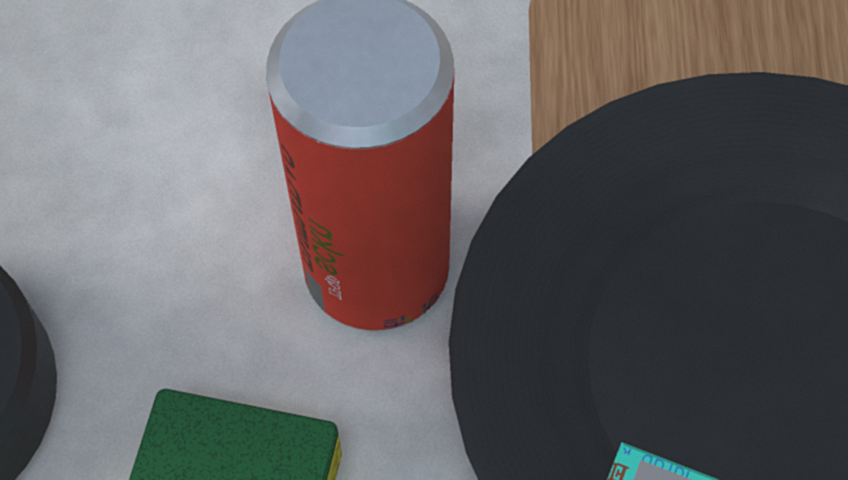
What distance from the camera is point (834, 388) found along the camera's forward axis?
0.470 m

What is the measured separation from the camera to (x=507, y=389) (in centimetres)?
46.1

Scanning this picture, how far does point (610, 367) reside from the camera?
1.554 ft

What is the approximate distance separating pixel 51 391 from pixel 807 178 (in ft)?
0.930

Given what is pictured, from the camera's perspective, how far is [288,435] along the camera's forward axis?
1.443 feet

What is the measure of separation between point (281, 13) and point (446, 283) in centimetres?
13.8

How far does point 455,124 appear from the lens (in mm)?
525

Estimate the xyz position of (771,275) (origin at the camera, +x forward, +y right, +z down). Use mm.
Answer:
(490, 126, 13)

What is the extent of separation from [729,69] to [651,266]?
9.7 cm

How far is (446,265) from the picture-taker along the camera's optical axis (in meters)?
0.476

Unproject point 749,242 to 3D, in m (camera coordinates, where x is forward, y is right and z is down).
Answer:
(0.496, 0.119, 0.001)

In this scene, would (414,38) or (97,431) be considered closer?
(414,38)

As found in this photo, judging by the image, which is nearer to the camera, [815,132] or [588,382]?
[588,382]

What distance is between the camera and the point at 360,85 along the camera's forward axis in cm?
37.4

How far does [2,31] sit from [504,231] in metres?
0.223

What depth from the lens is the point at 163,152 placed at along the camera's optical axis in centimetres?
52.0

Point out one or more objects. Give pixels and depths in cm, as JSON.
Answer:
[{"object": "can", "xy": [367, 155], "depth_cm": 37.3}]

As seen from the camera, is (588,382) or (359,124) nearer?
(359,124)
